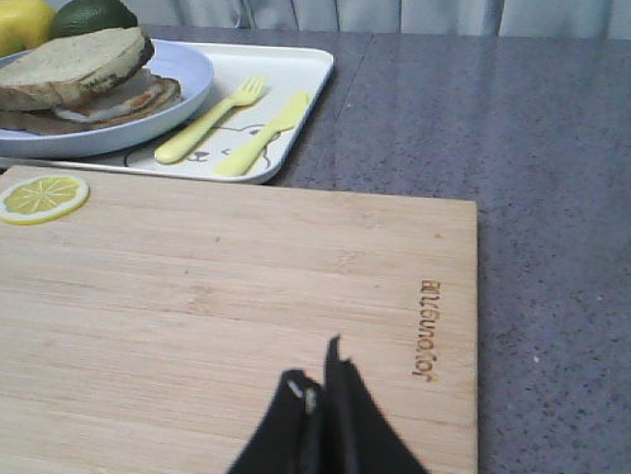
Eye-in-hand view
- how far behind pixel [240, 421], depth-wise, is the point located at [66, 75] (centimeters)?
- 20.4 cm.
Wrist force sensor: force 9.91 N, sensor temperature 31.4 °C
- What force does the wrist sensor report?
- The wrist sensor reports a force of 9.91 N.
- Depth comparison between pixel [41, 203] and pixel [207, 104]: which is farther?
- Pixel [207, 104].
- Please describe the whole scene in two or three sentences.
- A light wooden board with a slice of lemon at its corner rests on a dark speckled countertop. Behind it, a white tray holds yellow utensils and a pale blue plate with slices of bread, with yellow and dark green produce farther back. The dark tips of a gripper are visible at the bottom of the view.
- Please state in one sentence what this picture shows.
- The picture shows a kitchen-like scene with a wooden board on a dark speckled surface, a tray holding a plate of bread behind it, and dark gripper tips at the bottom edge.
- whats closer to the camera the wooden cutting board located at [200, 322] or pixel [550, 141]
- The wooden cutting board located at [200, 322].
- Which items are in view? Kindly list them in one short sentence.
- In view are a wooden board, a lemon slice, a white tray, yellow utensils, a plate with bread, yellow and green produce, and dark gripper tips.
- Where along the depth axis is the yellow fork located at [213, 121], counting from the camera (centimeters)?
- 52.3 cm.
